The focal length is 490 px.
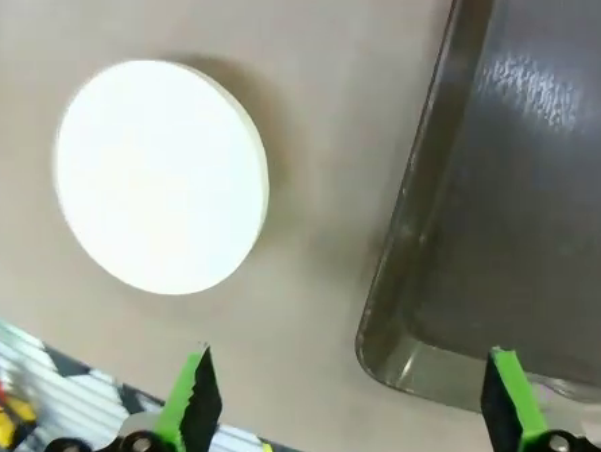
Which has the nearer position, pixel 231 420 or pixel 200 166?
pixel 200 166

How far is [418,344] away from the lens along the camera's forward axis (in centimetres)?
26.8

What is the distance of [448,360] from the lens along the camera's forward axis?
0.27 metres

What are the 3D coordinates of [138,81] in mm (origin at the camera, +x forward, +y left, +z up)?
(201, 72, 63)

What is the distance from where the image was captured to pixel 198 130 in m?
0.20

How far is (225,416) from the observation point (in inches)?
13.06

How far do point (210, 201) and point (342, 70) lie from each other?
0.09m

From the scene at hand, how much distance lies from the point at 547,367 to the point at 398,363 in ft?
0.30

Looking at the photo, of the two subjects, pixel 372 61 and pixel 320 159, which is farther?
pixel 320 159

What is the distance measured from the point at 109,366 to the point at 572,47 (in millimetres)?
366

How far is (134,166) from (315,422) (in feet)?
0.67

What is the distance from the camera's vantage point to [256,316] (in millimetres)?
292

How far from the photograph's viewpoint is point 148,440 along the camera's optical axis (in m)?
0.10

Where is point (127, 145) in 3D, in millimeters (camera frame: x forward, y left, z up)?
(216, 81, 37)

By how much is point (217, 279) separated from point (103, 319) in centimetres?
14.9

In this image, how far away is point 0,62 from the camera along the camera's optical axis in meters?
0.28

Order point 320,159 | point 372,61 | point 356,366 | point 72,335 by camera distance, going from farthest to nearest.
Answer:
point 72,335, point 356,366, point 320,159, point 372,61

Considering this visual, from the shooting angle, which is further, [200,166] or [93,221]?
[93,221]

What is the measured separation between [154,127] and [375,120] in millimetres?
105

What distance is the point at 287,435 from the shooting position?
12.76 inches

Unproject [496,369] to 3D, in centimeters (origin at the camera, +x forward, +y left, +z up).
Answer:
(15.3, -6.6, -4.9)

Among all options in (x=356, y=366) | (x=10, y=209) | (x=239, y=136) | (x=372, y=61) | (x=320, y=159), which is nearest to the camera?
(x=239, y=136)

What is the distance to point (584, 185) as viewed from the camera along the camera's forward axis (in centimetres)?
21.5
